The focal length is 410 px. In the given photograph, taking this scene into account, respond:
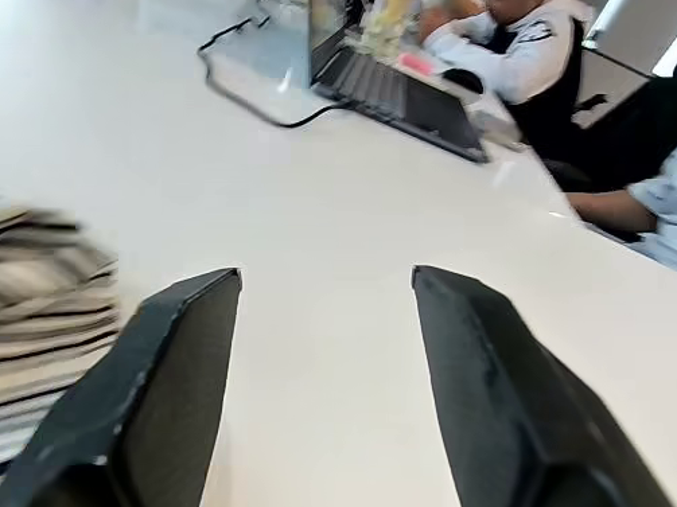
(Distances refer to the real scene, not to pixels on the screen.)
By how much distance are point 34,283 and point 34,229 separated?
3.0cm

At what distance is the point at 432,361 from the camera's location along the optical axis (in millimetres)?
90

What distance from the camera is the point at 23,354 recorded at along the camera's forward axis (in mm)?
142

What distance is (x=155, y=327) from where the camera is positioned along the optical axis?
6.7 cm

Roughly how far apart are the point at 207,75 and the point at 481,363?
18.29 inches

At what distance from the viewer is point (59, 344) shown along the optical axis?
149mm

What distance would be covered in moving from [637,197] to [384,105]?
700mm

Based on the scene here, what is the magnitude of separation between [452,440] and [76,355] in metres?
0.139

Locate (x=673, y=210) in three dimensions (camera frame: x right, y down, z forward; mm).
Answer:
(703, -90, 870)

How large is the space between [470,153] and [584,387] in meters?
0.549

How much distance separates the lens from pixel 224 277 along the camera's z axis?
0.302 ft

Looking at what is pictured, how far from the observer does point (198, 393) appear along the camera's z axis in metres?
0.074

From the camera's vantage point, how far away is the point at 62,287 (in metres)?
0.162

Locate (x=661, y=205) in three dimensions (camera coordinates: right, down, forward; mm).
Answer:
(691, -104, 888)

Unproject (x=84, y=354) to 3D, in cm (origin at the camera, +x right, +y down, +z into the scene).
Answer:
(-9.5, 3.8, 15.1)

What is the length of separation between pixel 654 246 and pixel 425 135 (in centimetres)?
64.4

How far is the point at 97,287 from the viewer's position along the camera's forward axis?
170 mm

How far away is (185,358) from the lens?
0.226 ft
